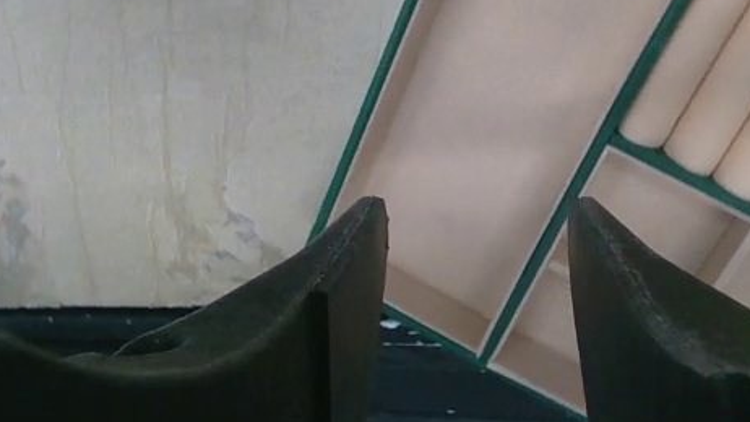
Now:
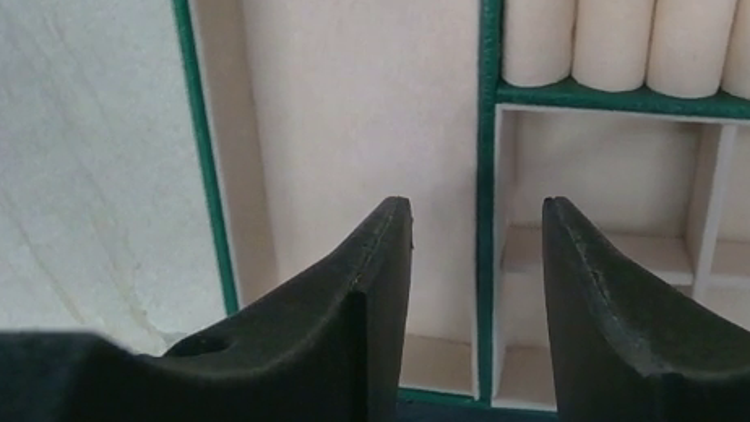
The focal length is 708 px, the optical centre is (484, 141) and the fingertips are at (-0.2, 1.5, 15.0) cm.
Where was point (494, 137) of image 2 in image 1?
[594, 168]
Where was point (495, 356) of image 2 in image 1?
[508, 329]
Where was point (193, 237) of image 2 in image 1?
[302, 146]
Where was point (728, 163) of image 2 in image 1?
[744, 254]
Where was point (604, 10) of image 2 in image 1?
[709, 113]
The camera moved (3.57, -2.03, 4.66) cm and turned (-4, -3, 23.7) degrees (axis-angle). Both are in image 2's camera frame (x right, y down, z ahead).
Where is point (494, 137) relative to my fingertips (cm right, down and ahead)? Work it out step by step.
In image 1: (594, 168)
Lens distortion: small
Without the rotation = (594, 168) rotated by (4, 3, -23.7) degrees = (623, 65)
Shift in x = 623 - 494 = 129 px
Pixels from centre = 623 - 484 = 139 px
Depth = (focal length × move right - pixels from centre × move ahead) / shift = (708 × 3.57 - 139 × 4.66) / 129 = (2527.56 - 647.74) / 129 = 1879.82 / 129 = 14.6 cm
Right of the camera = (x - centre x) × depth / focal length = (494 - 484) × 14.6 / 708 = 0.2 cm
Down from the camera = (y - centre y) × depth / focal length = (137 - 141) × 14.6 / 708 = -0.1 cm
Offset = (right, down, depth) - fingertips = (0.2, -0.1, 14.6) - (-0.2, 1.5, 15.0) = (0.4, -1.6, -0.4) cm
Between the fingers? maybe
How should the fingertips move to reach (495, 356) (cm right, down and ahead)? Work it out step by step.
In image 1: (508, 329)
Lens distortion: small
Without the rotation = (508, 329) rotated by (4, 3, -23.7) degrees = (607, 247)
Shift in x = 607 - 495 = 112 px
Pixels from centre = 607 - 484 = 123 px
Depth = (focal length × move right - pixels from centre × move ahead) / shift = (708 × 3.57 - 123 × 4.66) / 112 = (2527.56 - 573.18) / 112 = 1954.38 / 112 = 17.4 cm
Right of the camera = (x - centre x) × depth / focal length = (495 - 484) × 17.4 / 708 = 0.3 cm
Down from the camera = (y - centre y) × depth / focal length = (356 - 141) × 17.4 / 708 = 5.3 cm
Offset = (right, down, depth) - fingertips = (0.3, 5.3, 17.4) - (-0.2, 1.5, 15.0) = (0.5, 3.8, 2.4) cm
Between the fingers? no
